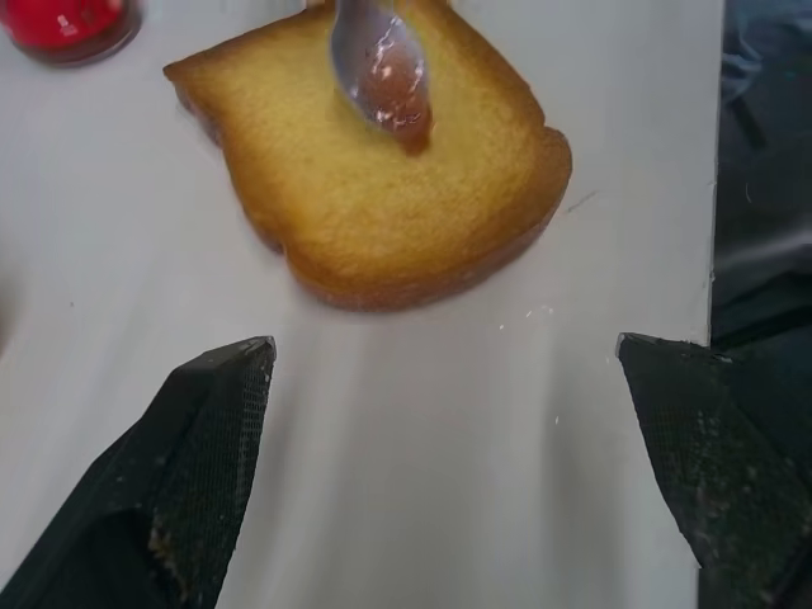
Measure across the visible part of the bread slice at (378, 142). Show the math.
True span ≈ 10.5 cm
Endpoints: (248, 217), (511, 66)
Span in the image = √((511 − 248)² + (217 − 66)²) = 303 px
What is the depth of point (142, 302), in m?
0.165
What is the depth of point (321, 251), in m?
0.148
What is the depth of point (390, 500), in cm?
13.4
